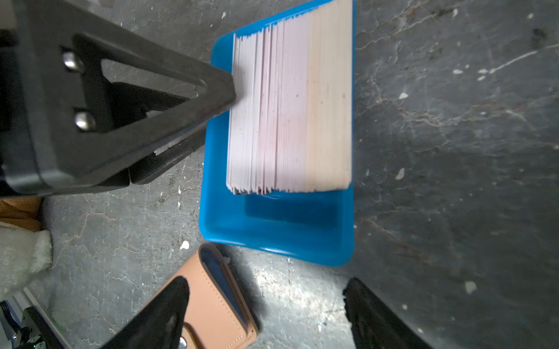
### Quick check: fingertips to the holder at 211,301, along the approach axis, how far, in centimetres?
2.9

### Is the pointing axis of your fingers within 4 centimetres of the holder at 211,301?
no

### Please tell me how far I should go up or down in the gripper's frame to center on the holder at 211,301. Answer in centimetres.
down 5.8

